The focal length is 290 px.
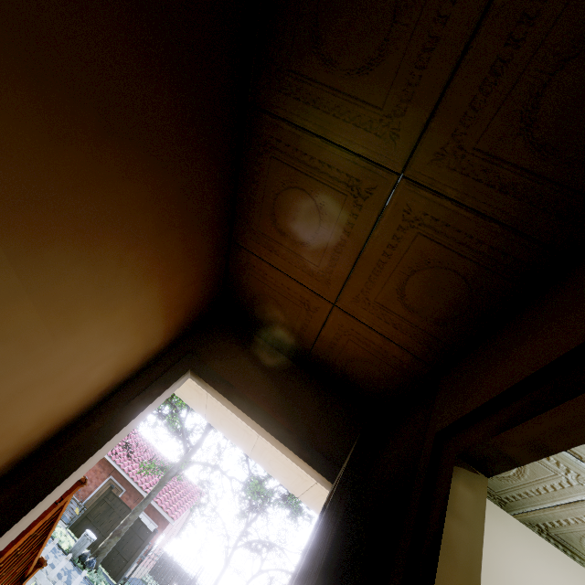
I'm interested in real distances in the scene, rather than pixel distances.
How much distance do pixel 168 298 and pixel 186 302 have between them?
0.80 ft

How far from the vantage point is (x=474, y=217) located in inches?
55.4

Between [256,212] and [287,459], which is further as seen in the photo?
[287,459]

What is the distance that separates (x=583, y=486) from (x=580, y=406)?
1571mm

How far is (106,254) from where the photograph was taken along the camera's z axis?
58.2 inches

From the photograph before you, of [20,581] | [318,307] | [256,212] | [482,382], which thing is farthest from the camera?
[20,581]

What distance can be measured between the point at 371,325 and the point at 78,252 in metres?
1.77

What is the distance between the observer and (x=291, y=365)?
277 centimetres

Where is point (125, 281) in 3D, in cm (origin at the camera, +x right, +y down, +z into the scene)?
(-96, -7, 169)

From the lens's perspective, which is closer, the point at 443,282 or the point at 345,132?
the point at 345,132

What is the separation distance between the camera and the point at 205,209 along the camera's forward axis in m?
1.93

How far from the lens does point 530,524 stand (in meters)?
2.25

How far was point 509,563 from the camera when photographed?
2084mm

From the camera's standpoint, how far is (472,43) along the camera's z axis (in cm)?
112

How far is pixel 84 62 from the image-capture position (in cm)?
99

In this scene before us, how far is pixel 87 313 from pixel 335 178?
1563mm

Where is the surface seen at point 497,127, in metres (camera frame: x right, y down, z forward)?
(0.84, -0.68, 1.20)

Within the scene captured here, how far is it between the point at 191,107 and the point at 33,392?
1.70 metres

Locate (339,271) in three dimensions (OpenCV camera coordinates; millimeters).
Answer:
(320, -146, 1991)

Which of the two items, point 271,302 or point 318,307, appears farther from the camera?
point 271,302

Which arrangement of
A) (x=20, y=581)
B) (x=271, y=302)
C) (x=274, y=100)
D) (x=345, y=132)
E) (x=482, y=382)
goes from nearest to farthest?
(x=482, y=382) → (x=345, y=132) → (x=274, y=100) → (x=271, y=302) → (x=20, y=581)

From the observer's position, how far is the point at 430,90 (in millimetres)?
1257

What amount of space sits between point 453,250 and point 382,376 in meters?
1.16
